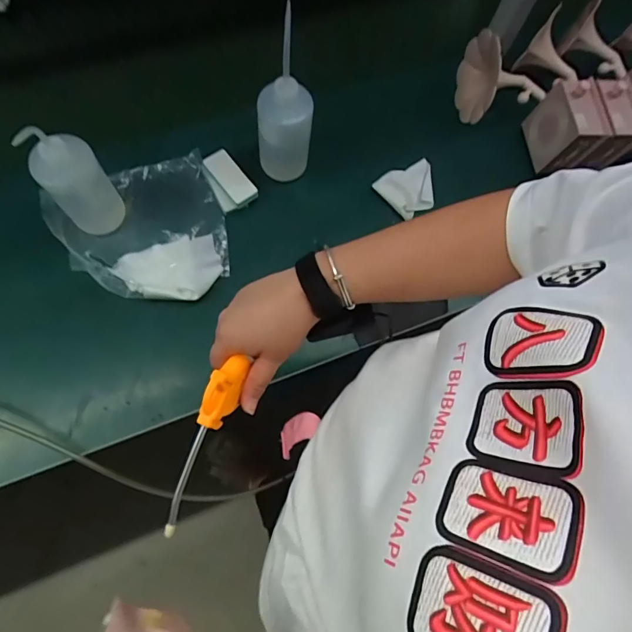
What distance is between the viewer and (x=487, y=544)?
7.39 inches

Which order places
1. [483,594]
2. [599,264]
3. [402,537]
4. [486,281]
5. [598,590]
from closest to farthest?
[598,590] → [483,594] → [402,537] → [599,264] → [486,281]

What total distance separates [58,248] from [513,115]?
2.458 ft

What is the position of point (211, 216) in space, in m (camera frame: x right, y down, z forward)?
(-0.160, -0.152, 0.692)

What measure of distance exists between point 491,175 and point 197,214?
67.8 centimetres

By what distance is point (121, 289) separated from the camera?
63.8 centimetres

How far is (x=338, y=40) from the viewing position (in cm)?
65.7

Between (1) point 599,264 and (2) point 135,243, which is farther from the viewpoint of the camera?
(2) point 135,243

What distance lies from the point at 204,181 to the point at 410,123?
0.40m

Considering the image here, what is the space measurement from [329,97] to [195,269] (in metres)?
0.45

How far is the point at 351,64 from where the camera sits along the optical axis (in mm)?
706

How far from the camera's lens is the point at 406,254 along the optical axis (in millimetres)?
392

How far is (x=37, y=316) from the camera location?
651 millimetres

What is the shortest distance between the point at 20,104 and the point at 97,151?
6.22 inches

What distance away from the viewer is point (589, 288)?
0.750 ft

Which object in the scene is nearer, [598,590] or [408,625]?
[598,590]

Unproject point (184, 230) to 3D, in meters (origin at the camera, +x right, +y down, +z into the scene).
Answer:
(-0.199, -0.130, 0.687)

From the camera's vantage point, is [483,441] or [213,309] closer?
[483,441]

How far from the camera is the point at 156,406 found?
26.34 inches

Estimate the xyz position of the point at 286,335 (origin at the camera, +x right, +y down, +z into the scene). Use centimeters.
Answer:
(-2.6, 1.7, 40.1)

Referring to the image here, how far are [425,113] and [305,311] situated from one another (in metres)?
0.56

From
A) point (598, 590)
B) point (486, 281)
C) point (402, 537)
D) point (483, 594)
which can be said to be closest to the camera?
point (598, 590)

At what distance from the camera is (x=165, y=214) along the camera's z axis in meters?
0.69
